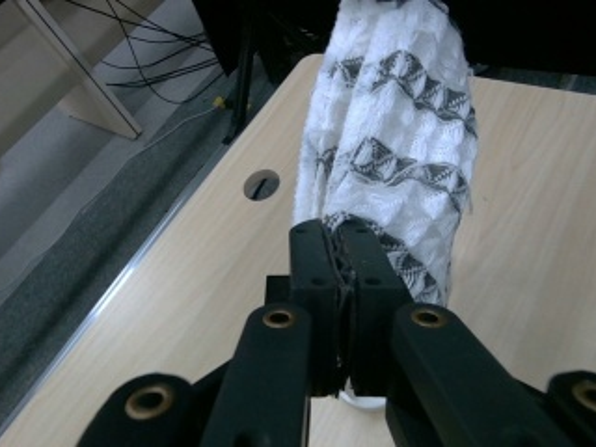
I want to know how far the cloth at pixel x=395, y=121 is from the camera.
roughly 0.144 m
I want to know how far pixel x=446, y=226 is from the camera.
roughly 0.135 m
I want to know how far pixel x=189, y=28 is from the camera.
roughly 1.981 m
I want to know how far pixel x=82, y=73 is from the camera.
roughly 1.396 m
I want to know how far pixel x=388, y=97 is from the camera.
roughly 0.143 m
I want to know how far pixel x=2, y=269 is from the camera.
roughly 1.469 m
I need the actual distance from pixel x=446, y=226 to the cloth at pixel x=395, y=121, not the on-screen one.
roughly 0.041 m
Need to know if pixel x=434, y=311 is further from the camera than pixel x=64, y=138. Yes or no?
no
